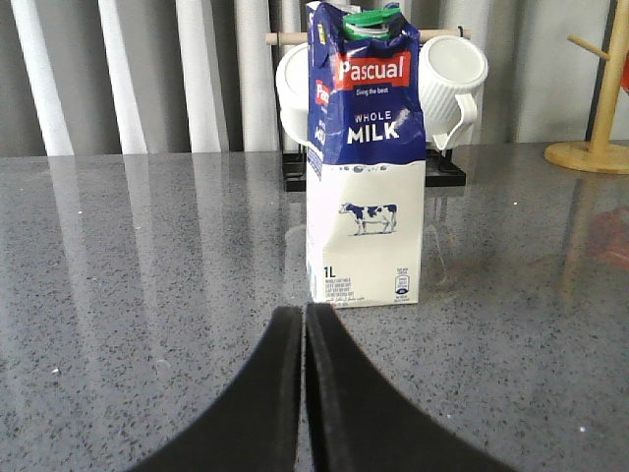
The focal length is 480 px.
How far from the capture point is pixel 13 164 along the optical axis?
713mm

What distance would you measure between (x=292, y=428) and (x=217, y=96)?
712mm

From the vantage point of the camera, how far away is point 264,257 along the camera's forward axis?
423 millimetres

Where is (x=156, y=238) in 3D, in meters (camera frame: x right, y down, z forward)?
(-0.152, 0.023, 0.463)

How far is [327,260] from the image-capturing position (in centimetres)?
33.0

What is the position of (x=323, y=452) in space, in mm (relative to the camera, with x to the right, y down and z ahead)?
(1, 34, 70)

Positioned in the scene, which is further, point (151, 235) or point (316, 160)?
point (151, 235)

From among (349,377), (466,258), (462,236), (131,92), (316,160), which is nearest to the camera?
(349,377)

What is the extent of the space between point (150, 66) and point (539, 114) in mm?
608

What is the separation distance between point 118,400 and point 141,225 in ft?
0.83

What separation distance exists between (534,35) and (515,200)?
1.101ft

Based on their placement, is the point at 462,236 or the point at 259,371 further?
the point at 462,236

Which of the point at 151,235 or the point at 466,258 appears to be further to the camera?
the point at 151,235

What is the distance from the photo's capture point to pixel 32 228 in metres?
0.49

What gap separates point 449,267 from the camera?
0.40 m

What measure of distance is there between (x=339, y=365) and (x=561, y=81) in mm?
805

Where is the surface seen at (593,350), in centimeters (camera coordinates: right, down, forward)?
(17.1, 8.4, 29.9)

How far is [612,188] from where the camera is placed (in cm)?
57.5

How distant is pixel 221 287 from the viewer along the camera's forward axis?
37.6cm

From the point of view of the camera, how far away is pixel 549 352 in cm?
29.9

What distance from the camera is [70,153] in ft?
2.47

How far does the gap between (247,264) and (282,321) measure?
315 millimetres

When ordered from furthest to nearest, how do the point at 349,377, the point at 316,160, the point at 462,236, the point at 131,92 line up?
the point at 131,92 > the point at 462,236 > the point at 316,160 > the point at 349,377
